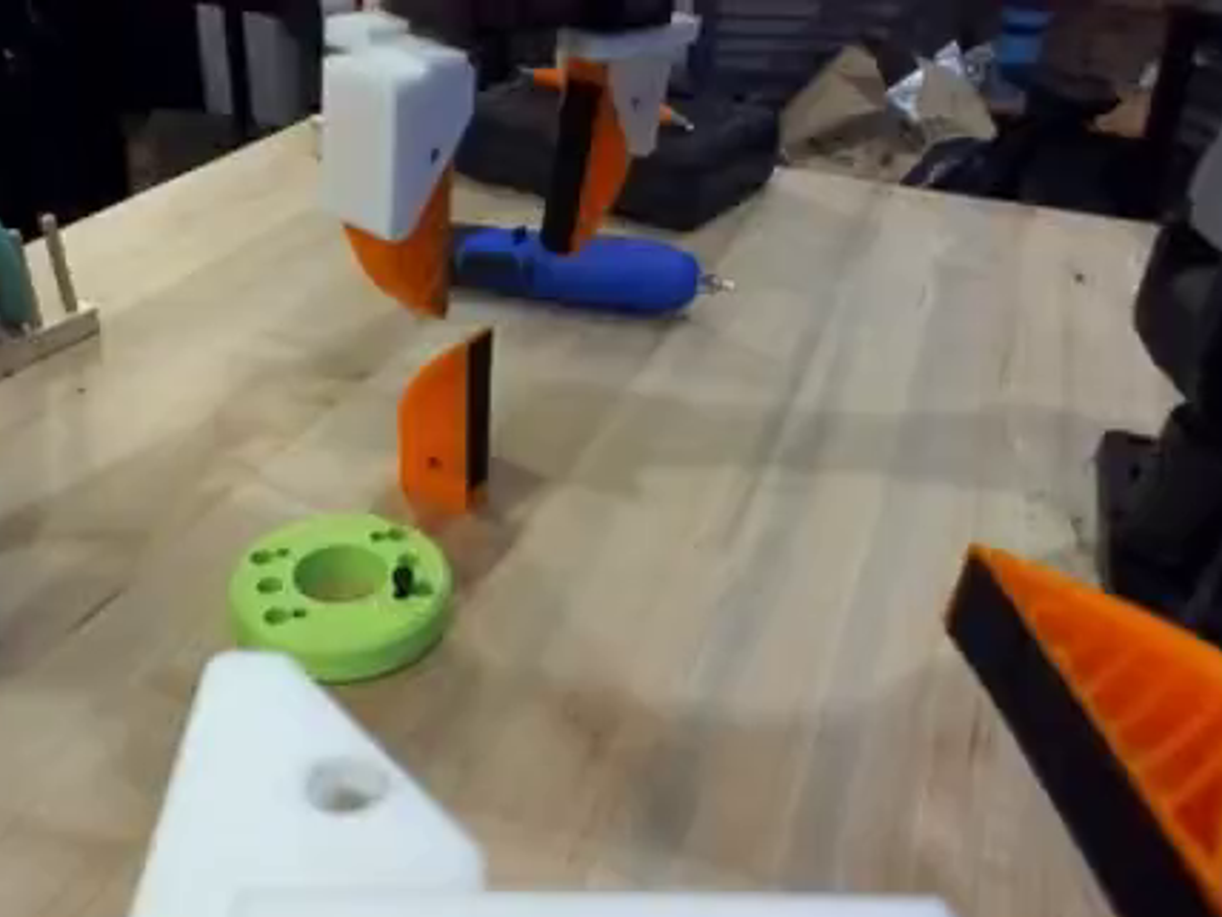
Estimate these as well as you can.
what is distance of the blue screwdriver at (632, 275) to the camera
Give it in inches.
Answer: approximately 25.4 inches
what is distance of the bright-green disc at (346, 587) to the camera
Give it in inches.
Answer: approximately 17.2 inches
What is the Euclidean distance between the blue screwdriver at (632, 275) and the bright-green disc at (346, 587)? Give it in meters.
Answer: approximately 0.314 meters
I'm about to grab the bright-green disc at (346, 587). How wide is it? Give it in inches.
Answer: approximately 3.4 inches
